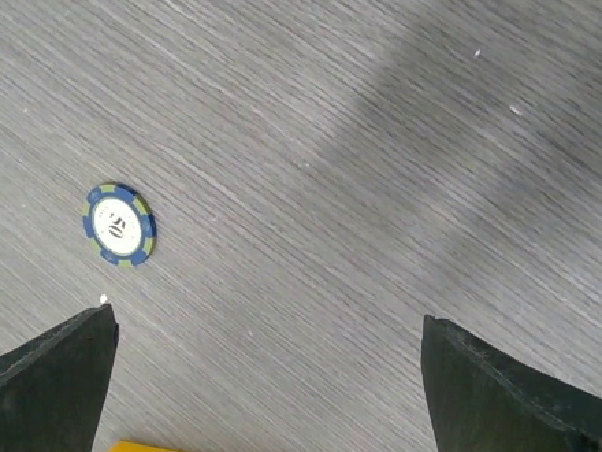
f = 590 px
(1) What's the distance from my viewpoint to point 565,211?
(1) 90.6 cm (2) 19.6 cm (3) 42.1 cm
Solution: (2) 19.6 cm
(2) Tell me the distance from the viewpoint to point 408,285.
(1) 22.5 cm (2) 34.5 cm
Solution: (1) 22.5 cm
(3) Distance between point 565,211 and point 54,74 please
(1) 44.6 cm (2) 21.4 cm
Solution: (2) 21.4 cm
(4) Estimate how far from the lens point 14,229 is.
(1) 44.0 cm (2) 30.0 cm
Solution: (2) 30.0 cm
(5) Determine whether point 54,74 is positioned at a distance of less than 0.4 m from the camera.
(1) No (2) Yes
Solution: (2) Yes
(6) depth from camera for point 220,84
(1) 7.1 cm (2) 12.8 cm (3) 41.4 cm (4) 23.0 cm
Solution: (4) 23.0 cm
